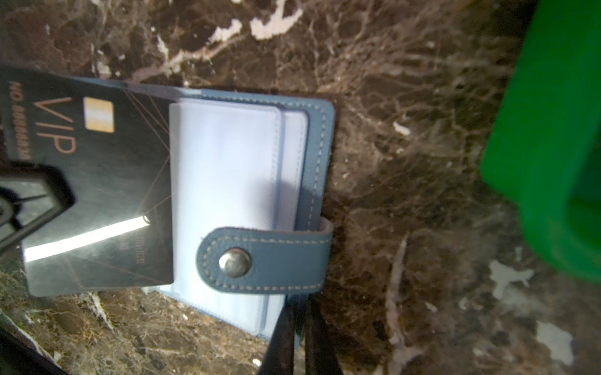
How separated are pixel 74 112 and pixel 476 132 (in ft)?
0.47

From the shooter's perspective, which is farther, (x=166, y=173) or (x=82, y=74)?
(x=82, y=74)

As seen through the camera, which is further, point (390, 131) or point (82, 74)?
point (82, 74)

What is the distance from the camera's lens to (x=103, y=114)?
84 mm

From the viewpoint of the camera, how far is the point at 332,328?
9.4 centimetres

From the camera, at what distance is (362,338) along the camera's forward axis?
90 millimetres

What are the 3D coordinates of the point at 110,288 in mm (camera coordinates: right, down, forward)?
(-89, 41, 99)

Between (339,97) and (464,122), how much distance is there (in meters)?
0.04

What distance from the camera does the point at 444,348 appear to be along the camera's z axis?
8.1cm

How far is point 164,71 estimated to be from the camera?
10.0 cm

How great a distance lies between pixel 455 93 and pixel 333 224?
0.191 feet

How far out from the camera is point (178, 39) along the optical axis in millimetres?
94

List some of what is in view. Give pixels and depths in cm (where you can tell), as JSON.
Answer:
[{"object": "black VIP card", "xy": [97, 194], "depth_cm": 8.9}, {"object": "clear sleeves", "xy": [224, 146]}]

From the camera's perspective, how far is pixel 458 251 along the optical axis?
0.07 meters

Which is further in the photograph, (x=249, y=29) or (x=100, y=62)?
(x=100, y=62)

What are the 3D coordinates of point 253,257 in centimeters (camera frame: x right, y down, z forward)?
(-1.5, 1.9, 6.8)

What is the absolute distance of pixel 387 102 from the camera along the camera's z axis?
73 mm

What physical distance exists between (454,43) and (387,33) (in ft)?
0.07
